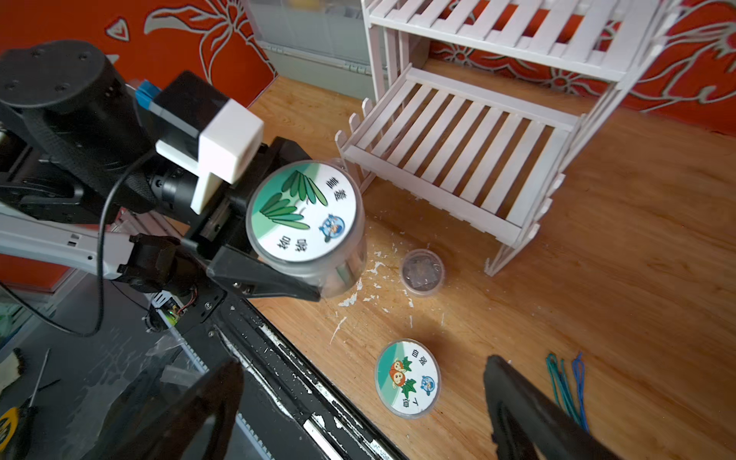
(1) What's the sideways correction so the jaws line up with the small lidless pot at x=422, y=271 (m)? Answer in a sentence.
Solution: The lateral move that lines the hand up with the small lidless pot is 0.094 metres to the right.
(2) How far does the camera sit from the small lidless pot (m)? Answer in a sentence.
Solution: The camera is separated from the small lidless pot by 0.398 metres.
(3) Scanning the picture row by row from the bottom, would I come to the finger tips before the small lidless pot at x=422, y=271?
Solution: Yes.
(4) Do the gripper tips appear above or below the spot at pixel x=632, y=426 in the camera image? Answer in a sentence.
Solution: The gripper tips appear above the spot at pixel x=632, y=426 in the camera image.
